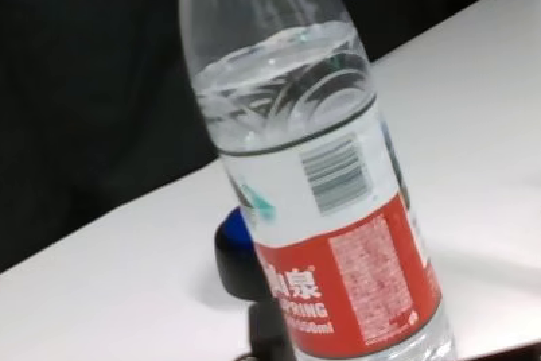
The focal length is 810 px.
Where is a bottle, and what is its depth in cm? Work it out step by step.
Pixel: (279, 66)
Edges: (216, 146), (374, 89)
Apparent size = sqrt((374 - 216)**2 + (146 - 89)**2) = 168 px
Real size ~ 6.0 cm
Depth = focal length * real size / apparent size = 810 * 6.0 / 168 = 28.9 cm
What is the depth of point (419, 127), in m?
0.60
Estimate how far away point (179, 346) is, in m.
0.43
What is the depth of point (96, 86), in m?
0.64
